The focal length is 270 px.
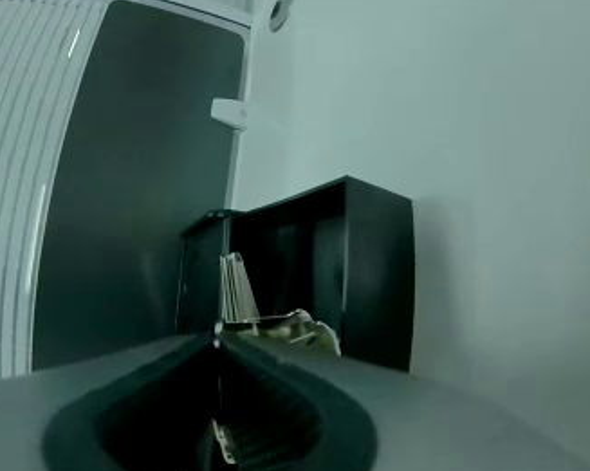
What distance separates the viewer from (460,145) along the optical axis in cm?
14.1

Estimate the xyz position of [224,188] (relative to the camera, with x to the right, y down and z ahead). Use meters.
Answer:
(-0.100, -0.067, 0.379)

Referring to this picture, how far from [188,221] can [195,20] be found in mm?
334

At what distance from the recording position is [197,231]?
0.925ft

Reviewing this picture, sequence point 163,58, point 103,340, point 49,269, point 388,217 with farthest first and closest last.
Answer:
point 163,58 > point 103,340 > point 49,269 > point 388,217

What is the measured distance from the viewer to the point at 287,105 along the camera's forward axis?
29.5cm

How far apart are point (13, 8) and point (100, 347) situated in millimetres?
567

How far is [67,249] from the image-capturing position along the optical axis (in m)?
0.258

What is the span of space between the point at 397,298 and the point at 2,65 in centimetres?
55.2

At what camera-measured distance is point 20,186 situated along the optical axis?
24.1cm

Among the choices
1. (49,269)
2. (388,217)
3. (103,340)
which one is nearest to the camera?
(388,217)

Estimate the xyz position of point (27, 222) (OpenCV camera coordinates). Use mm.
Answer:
(-348, -7, 250)

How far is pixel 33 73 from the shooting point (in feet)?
0.767

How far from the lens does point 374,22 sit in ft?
0.626

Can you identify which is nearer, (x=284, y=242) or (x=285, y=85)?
(x=284, y=242)

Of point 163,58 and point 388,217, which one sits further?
point 163,58

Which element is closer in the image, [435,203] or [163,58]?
[435,203]

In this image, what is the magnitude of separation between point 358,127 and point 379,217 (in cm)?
10.0

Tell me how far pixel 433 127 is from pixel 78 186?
1.203 ft

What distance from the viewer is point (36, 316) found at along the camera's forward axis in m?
0.236

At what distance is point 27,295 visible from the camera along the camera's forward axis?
0.826 ft

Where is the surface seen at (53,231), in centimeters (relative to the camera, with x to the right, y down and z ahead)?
(-28.9, 0.3, 24.7)

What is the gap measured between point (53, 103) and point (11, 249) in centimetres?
22.2
